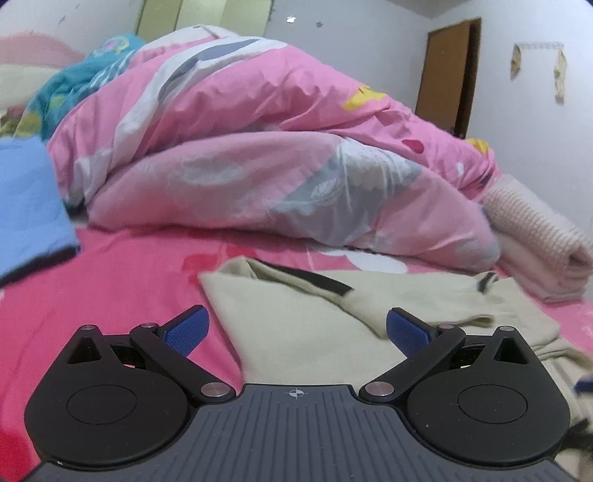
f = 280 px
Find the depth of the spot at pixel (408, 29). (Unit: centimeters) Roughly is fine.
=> 198 centimeters
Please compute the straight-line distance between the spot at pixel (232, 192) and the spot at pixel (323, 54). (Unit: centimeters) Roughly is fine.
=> 242 centimeters
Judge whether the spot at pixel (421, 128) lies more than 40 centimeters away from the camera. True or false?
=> true
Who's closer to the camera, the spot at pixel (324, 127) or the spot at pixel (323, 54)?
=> the spot at pixel (324, 127)
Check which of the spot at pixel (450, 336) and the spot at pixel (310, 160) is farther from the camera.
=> the spot at pixel (310, 160)
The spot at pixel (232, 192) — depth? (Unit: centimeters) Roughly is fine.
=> 38 centimeters
